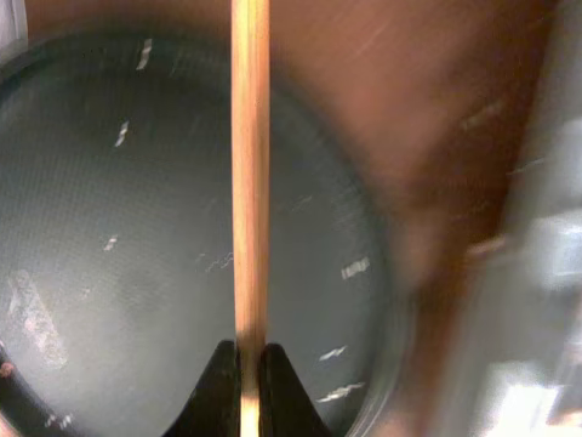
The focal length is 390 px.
> Would you say pixel <391, 391> sits under 0.2 meters away from the camera? Answer yes or no.
no
> What distance is pixel <214, 102> from the camera at?
I'd say 0.243 meters.
> closest to cam between pixel <204, 247> and pixel <359, 41>?
Should be pixel <359, 41>.
> Need depth of pixel <423, 274> from the camera.
Pixel <423, 274> sits about 0.252 meters away.
> Checking: how far is pixel <275, 299> from my camera right now?
It's roughly 0.269 meters from the lens.
